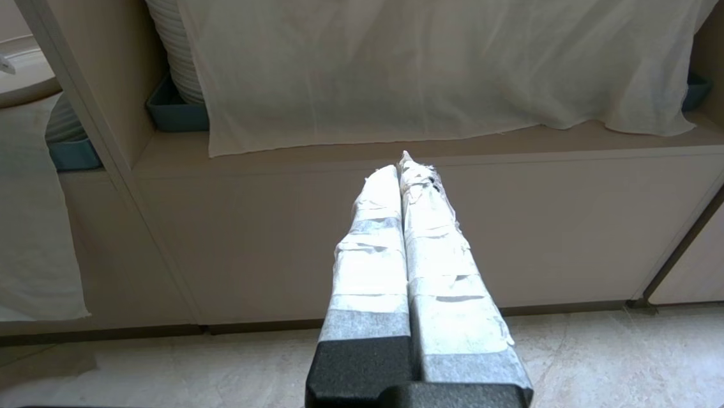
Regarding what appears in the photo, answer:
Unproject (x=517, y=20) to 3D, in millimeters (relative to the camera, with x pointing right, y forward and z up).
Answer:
(191, 497, 226)

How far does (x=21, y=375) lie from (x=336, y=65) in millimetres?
791

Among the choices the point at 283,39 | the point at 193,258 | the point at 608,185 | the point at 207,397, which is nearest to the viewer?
the point at 283,39

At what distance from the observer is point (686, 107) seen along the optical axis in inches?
22.49

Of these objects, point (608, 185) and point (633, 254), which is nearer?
point (608, 185)

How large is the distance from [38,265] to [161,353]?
0.949ft

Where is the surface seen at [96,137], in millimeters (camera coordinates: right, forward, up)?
(-314, 479, 79)

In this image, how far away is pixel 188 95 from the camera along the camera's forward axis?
22.00 inches

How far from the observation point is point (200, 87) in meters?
0.528

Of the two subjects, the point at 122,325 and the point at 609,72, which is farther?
the point at 122,325

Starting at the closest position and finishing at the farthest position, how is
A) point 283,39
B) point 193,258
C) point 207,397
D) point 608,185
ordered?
point 283,39 → point 608,185 → point 193,258 → point 207,397

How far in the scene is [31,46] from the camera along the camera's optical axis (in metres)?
0.602

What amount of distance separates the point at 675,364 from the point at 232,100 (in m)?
0.848

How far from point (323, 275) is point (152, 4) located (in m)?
0.444

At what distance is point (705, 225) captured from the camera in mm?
617

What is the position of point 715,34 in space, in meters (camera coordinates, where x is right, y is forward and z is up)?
(0.484, 0.548, 0.232)

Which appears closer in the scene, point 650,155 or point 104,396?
point 650,155

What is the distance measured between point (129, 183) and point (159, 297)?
0.810 feet

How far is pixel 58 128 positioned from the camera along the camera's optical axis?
49.0cm

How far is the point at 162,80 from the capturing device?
588 millimetres

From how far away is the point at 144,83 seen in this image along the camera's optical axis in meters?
0.550

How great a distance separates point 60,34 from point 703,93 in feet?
2.622

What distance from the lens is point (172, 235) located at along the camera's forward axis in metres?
0.588
